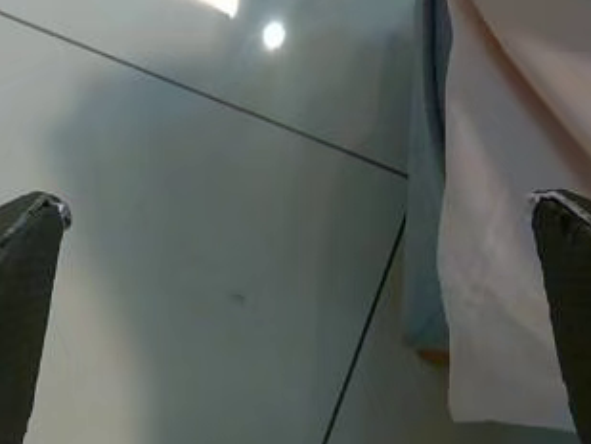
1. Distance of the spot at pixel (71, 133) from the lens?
~74.4 cm
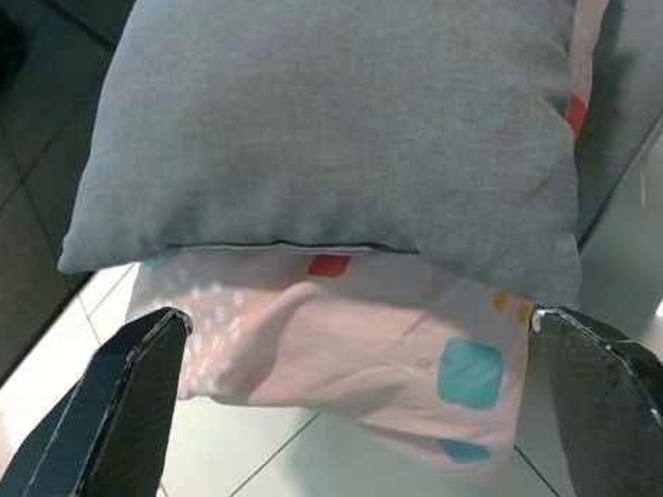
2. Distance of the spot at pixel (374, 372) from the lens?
~42.9 cm
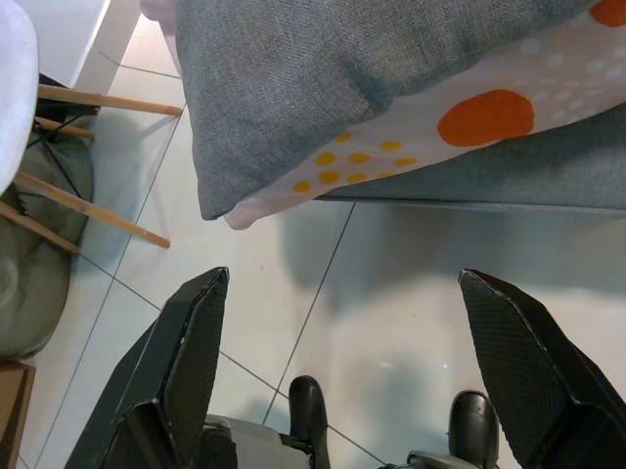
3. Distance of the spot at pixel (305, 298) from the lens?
~80.8 cm
